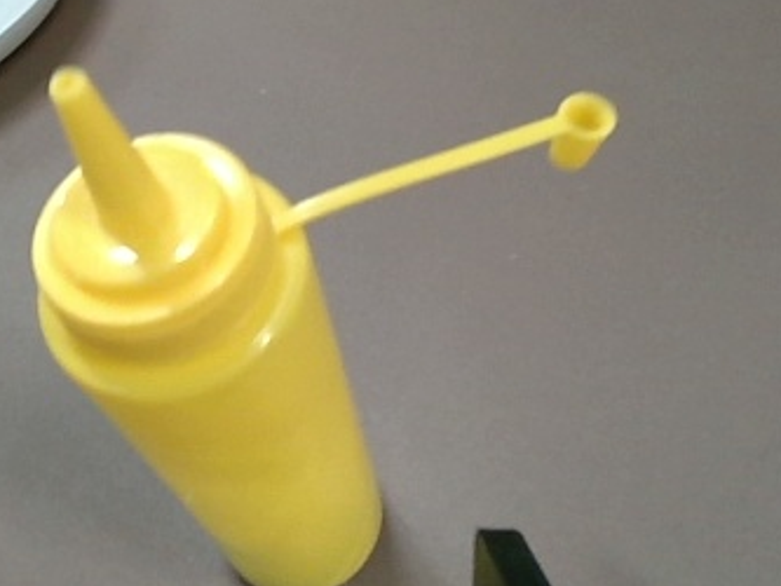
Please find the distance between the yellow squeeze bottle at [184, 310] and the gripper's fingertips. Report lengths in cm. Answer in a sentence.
The gap from the gripper tips to the yellow squeeze bottle at [184, 310] is around 5.5 centimetres.
